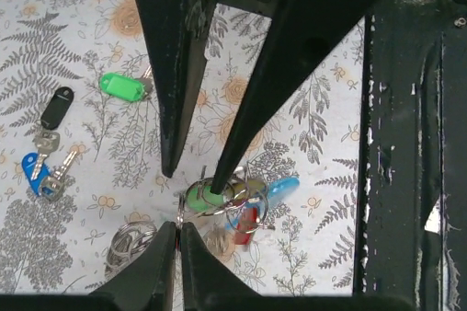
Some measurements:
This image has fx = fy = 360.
If a finger tracing straight across the picture must touch the green key at column 114, row 84 before the blue key at column 28, row 162, does it start from the left or right?
Answer: right
Suppose the green key at column 114, row 84 was accidentally set down in the blue key at column 28, row 162's spot. To return it, should it go left or right in this view?
Answer: right
Suppose the picture is drawn on a screen starting at its bottom row. Which shows up first, the green key at column 114, row 84 or the blue key at column 28, row 162?
Answer: the blue key
Would someone who claims the black key at column 51, row 119 lies right of the image centre be mistaken?
Answer: yes
Which of the green key at column 114, row 84 or the blue key at column 28, row 162 sits with a smaller gap to the image's upper border?
Answer: the green key
